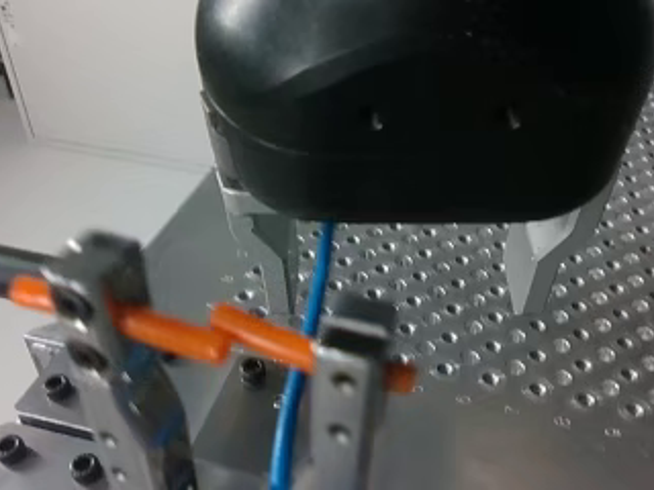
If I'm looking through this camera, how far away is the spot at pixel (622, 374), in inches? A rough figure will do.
11
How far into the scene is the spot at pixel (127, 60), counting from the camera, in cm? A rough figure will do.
152
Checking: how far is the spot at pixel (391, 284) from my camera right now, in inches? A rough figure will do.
12
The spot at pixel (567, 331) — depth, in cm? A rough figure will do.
29
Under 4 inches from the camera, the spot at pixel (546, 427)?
Nope.
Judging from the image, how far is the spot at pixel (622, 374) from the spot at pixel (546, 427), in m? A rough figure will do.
0.05
